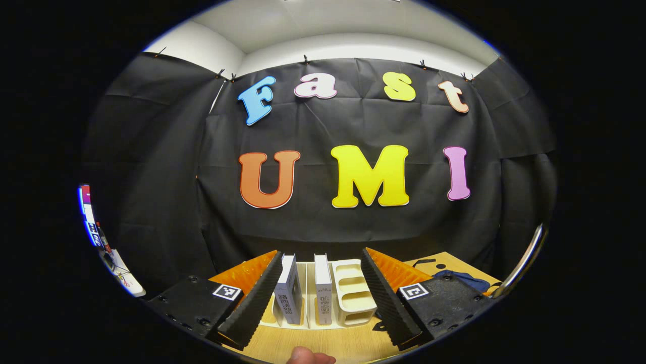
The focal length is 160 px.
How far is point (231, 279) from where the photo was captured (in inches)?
3.16

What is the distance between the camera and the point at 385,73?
0.62m

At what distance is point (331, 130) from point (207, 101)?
0.73 m

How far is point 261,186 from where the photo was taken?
25.22 inches

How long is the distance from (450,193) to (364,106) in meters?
0.59

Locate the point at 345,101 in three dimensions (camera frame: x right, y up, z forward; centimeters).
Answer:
(10.6, 42.6, 63.6)

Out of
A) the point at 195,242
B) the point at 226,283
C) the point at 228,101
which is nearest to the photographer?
the point at 226,283

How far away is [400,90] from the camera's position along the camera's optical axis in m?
0.60

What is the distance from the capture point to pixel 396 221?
2.004 feet

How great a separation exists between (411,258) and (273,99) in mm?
1097

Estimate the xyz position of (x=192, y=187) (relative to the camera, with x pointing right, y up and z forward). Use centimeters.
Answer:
(-63.1, -1.8, 59.0)

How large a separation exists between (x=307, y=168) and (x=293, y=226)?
0.924ft

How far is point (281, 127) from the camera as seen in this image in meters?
0.64

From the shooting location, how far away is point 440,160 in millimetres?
573

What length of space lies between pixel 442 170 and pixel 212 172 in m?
1.06

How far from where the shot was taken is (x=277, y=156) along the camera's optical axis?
0.64 meters

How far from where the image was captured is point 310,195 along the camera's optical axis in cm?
64.1

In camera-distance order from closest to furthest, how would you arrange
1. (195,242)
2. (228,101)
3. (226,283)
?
1. (226,283)
2. (195,242)
3. (228,101)

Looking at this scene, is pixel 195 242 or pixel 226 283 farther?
pixel 195 242

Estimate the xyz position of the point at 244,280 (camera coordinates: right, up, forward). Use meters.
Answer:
(-0.055, -0.077, 0.083)

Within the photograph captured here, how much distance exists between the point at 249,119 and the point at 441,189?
95.5 centimetres

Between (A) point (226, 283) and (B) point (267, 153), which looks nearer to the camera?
(A) point (226, 283)

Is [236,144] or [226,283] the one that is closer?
[226,283]
